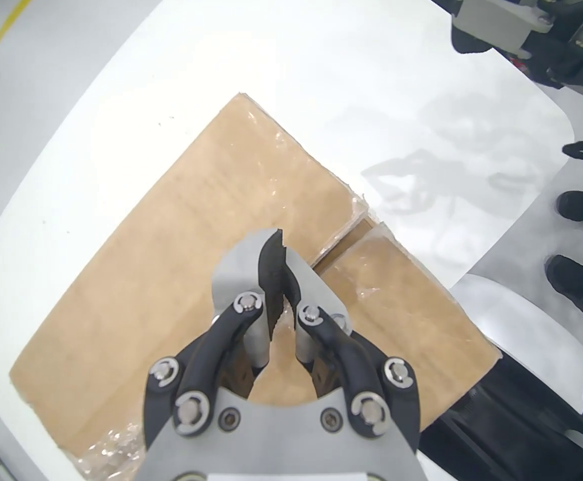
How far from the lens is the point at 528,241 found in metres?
0.835

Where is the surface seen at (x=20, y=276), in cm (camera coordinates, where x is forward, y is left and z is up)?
(36.1, 46.3, -6.0)

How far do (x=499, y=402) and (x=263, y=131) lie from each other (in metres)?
0.824

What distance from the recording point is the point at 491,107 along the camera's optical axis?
11.98 inches

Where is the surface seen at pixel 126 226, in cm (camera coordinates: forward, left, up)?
(16.6, 11.9, 1.0)

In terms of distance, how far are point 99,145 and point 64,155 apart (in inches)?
2.79

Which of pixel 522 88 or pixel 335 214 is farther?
pixel 522 88

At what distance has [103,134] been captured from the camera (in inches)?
13.98

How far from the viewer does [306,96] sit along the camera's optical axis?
12.93 inches

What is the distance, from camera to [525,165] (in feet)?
0.976

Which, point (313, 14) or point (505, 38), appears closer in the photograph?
point (505, 38)

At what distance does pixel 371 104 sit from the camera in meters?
0.320

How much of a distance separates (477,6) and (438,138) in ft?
0.618

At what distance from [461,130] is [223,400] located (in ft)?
1.270

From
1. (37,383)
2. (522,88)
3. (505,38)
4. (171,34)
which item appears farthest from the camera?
(171,34)

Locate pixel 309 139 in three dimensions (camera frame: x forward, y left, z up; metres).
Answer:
(0.325, -0.024, 0.134)

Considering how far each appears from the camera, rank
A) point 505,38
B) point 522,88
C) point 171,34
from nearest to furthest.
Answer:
1. point 505,38
2. point 522,88
3. point 171,34

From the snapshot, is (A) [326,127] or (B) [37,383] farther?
(A) [326,127]

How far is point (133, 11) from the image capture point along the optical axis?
36.1cm

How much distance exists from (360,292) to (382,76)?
315mm

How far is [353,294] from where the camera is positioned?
144 millimetres

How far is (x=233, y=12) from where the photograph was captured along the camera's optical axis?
0.344m

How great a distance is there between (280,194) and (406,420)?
127 millimetres
